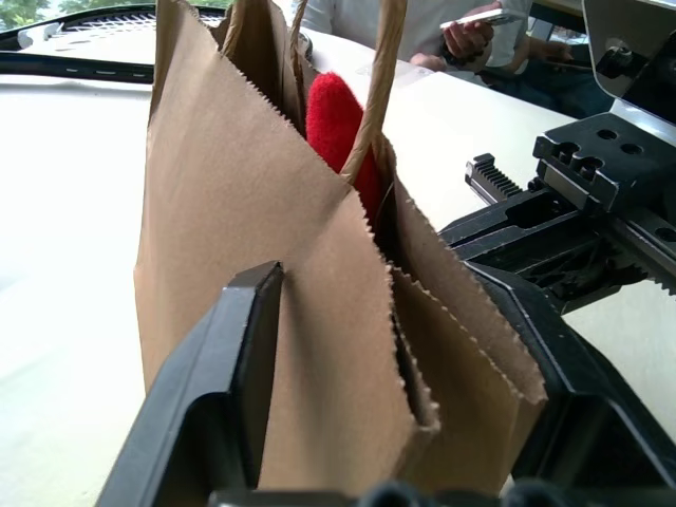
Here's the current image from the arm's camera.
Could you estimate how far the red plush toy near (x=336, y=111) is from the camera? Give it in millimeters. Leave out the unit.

96

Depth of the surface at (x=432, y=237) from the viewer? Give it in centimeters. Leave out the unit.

7.9

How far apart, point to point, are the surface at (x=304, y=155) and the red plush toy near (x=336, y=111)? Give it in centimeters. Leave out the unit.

1.3

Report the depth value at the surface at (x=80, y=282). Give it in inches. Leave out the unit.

8.7

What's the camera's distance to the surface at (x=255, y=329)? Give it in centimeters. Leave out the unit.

7.2

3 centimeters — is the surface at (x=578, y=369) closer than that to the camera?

nope

